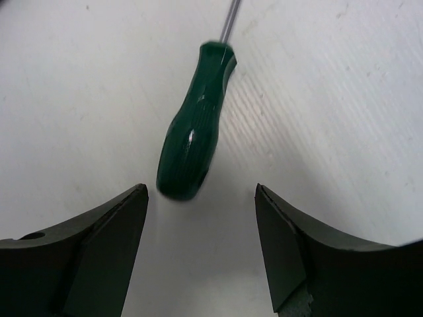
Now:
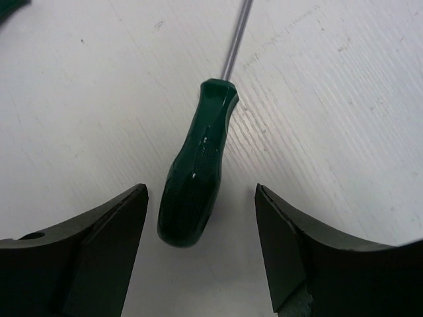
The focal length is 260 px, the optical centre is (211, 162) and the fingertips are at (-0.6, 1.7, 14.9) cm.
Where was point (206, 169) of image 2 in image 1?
[204, 125]
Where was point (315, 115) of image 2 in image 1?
[312, 81]
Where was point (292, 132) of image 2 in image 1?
[288, 96]
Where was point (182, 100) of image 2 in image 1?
[182, 65]
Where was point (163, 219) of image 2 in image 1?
[162, 174]
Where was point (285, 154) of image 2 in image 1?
[281, 118]
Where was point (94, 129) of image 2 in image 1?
[98, 94]
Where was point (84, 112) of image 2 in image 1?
[89, 77]
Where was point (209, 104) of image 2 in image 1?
[208, 65]
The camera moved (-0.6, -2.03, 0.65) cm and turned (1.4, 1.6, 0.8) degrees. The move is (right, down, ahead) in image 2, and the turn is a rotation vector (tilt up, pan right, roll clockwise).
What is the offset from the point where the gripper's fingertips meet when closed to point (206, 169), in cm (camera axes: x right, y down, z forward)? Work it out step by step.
In image 1: (204, 125)
Lens distortion: small
Without the rotation = (204, 125) rotated by (-1.4, -1.6, -0.8) degrees = (196, 132)
Disparity in y = 132 - 169 = -37 px
Pixels from centre = 132 - 162 = -30 px
Depth = (focal length × move down - pixels from centre × move ahead) / disparity = (260 × (-2.03) - (-30) × 0.65) / (-37) = (-527.8 - (-19.5)) / (-37) = -508.3 / (-37) = 13.7 cm
Right of the camera = (x - centre x) × depth / focal length = (206 - 211) × 13.7 / 260 = -0.3 cm
Down from the camera = (y - centre y) × depth / focal length = (169 - 162) × 13.7 / 260 = 0.4 cm
Offset = (right, down, depth) - fingertips = (-0.3, 0.4, 13.7) - (-0.6, 1.7, 14.9) = (0.3, -1.3, -1.2) cm
Is that point where the fingertips would close? maybe
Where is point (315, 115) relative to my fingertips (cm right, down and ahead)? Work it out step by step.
In image 1: (312, 81)
Lens distortion: small
Without the rotation = (312, 81) rotated by (-1.4, -1.6, -0.8) degrees = (302, 87)
Disparity in y = 87 - 115 = -28 px
Pixels from centre = 87 - 162 = -75 px
Depth = (focal length × move down - pixels from centre × move ahead) / disparity = (260 × (-2.03) - (-75) × 0.65) / (-28) = (-527.8 - (-48.75)) / (-28) = -479.05 / (-28) = 17.1 cm
Right of the camera = (x - centre x) × depth / focal length = (315 - 211) × 17.1 / 260 = 6.8 cm
Down from the camera = (y - centre y) × depth / focal length = (115 - 162) × 17.1 / 260 = -3.1 cm
Offset = (right, down, depth) - fingertips = (6.8, -3.1, 17.1) - (-0.6, 1.7, 14.9) = (7.4, -4.8, 2.2) cm
Is that point where the fingertips would close? no
